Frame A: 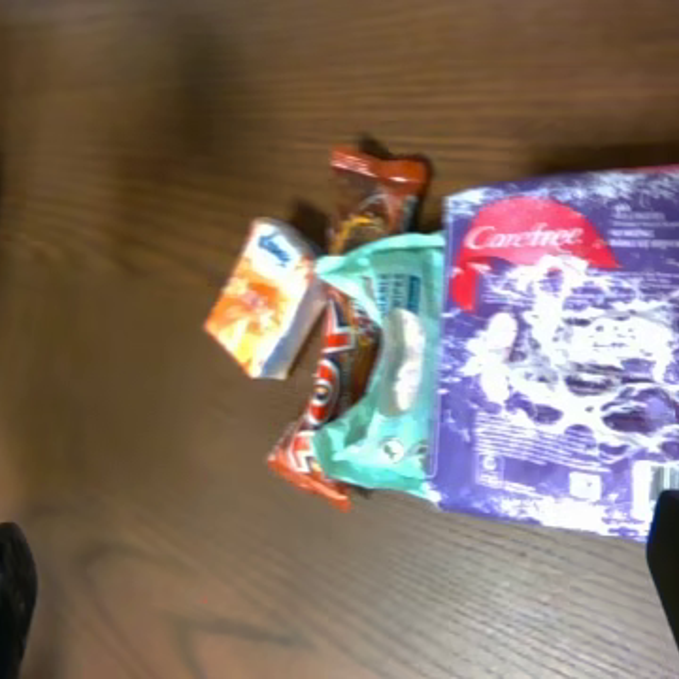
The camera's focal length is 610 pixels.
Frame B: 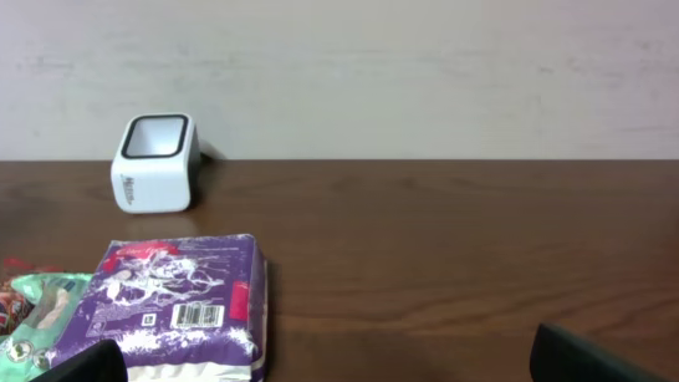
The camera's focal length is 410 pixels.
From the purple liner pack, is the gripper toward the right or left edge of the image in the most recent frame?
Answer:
right
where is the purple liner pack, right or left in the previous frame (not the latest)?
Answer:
right
